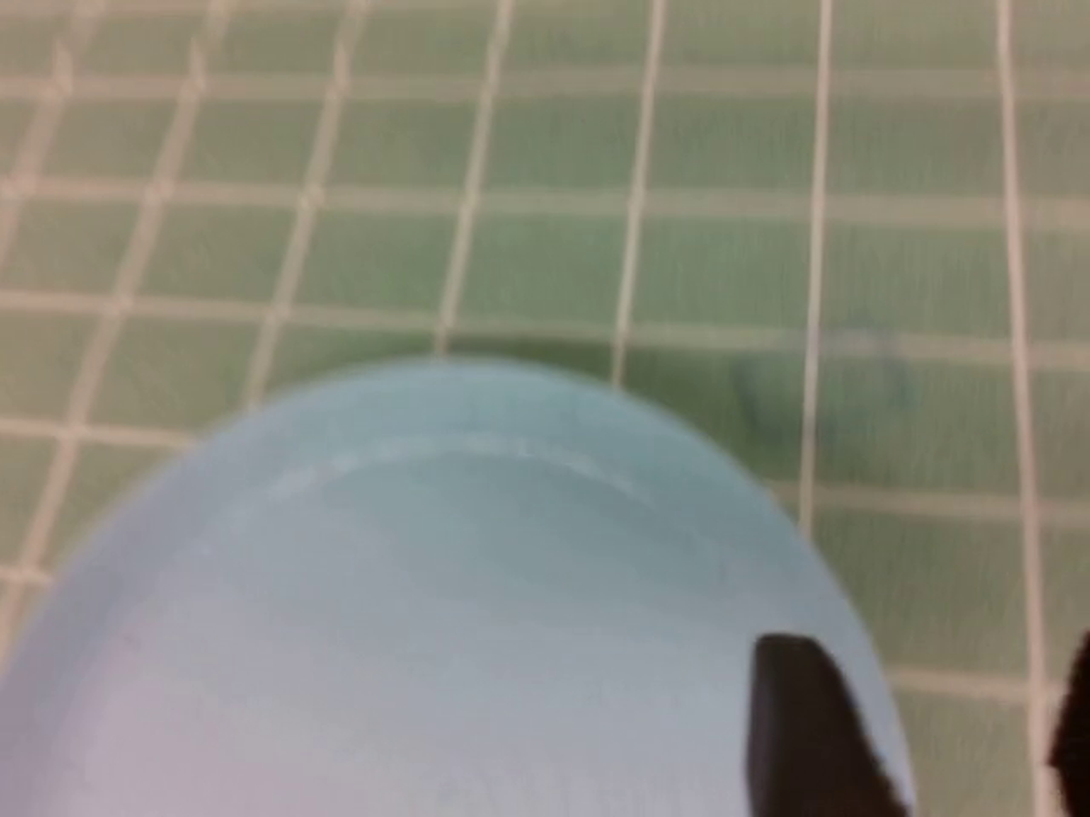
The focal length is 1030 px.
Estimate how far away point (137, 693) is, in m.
0.243
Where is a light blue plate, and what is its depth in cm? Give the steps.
Pixel: (436, 588)
Edge pixels: (57, 589), (838, 589)
Span in pixels = 838 - 57 = 781 px
Real span ≈ 18.2 cm
Distance from the camera = focal length × real span / span in pixels = 1030 × 18.2 / 781 = 24.0 cm
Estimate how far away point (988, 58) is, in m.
0.292
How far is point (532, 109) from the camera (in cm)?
30.2
